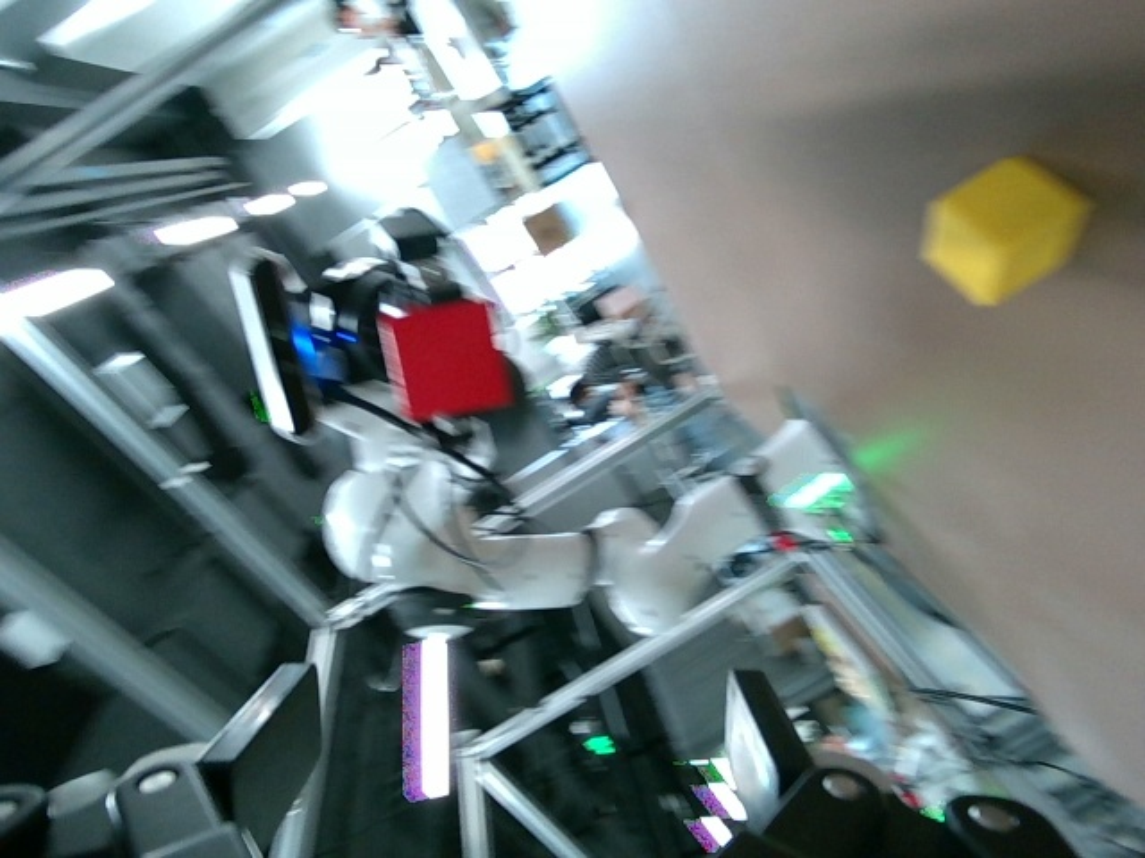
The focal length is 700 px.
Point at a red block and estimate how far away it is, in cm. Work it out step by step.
Position in the image: (448, 370)
Endpoints: (436, 306), (454, 416)
Size in the image = sqrt((454 - 436)^2 + (416 - 306)^2) = 111 px
Actual size ≈ 5.2 cm
Distance = focal length * actual size / size in the image = 700 * 5.2 / 111 = 32.8 cm
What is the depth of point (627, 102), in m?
0.98
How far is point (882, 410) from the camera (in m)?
0.75
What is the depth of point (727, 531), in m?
1.01
